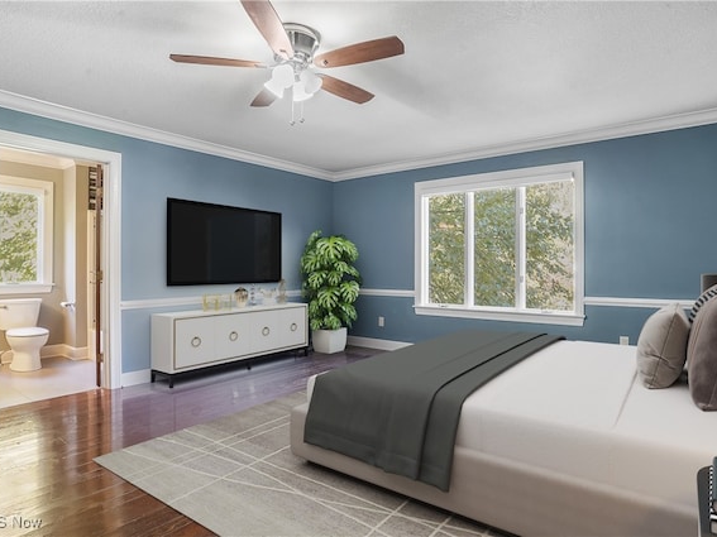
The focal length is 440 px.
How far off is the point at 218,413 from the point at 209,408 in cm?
17

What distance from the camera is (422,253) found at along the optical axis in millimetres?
5713

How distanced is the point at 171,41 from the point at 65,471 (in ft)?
8.43

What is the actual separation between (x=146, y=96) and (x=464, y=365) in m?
3.21

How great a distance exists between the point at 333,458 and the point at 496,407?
94 centimetres

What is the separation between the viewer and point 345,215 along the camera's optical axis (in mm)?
6520

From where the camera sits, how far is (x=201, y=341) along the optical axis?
4.49 meters

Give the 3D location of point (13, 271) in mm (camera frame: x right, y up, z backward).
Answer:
(-4299, -31, -5672)

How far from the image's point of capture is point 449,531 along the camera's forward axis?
191 cm

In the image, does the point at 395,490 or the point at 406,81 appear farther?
the point at 406,81

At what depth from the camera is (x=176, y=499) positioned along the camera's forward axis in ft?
7.23

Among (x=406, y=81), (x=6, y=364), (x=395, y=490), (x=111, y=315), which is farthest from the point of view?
(x=6, y=364)

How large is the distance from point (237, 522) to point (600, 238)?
4.11 metres

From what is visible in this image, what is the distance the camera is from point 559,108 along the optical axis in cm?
372

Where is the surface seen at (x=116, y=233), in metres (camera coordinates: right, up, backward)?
(-2.29, 0.34, -4.28)

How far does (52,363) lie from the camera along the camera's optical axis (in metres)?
5.47

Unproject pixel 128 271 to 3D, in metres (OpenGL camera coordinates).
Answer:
(-2.24, -0.02, -4.39)

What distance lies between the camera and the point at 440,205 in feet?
18.4

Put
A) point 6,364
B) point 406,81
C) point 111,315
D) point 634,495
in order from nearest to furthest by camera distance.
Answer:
point 634,495 → point 406,81 → point 111,315 → point 6,364

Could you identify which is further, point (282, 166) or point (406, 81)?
point (282, 166)

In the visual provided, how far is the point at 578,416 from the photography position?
5.75ft

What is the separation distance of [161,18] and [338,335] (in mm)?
4222

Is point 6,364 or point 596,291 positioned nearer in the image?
point 596,291
